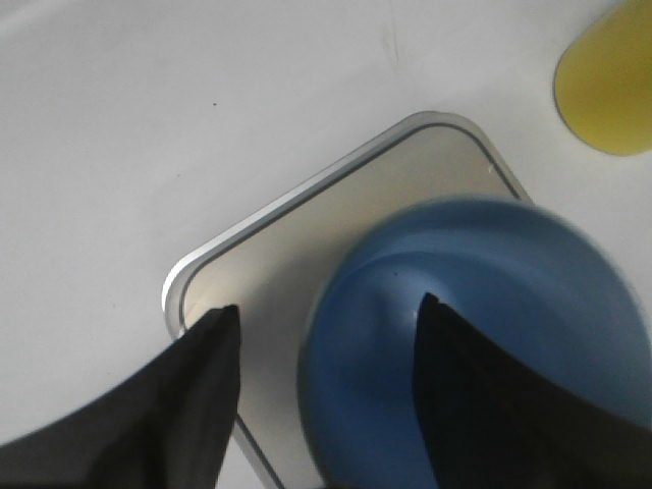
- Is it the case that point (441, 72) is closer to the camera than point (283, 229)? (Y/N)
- N
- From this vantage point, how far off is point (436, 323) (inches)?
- Roughly 4.2 inches
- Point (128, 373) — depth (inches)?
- Roughly 8.2 inches
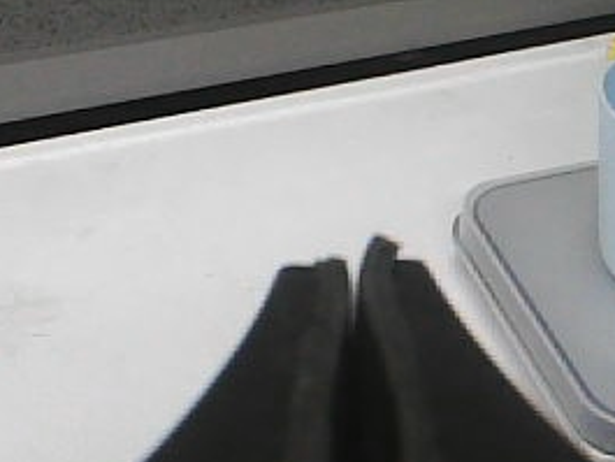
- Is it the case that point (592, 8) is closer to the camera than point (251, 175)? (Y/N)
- N
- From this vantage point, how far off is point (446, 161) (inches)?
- Roughly 23.3 inches
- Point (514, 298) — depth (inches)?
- Roughly 18.4 inches
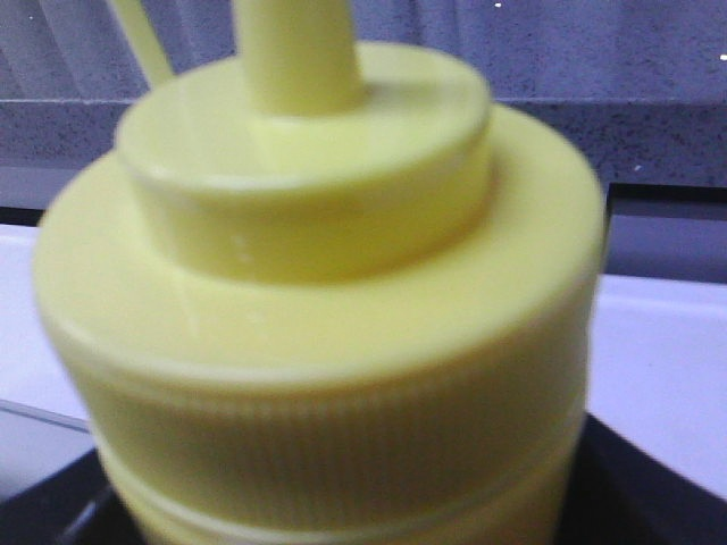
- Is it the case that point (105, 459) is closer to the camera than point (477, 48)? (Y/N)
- Y
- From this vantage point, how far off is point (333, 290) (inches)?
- Roughly 1.8 inches
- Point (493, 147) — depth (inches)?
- Roughly 2.6 inches
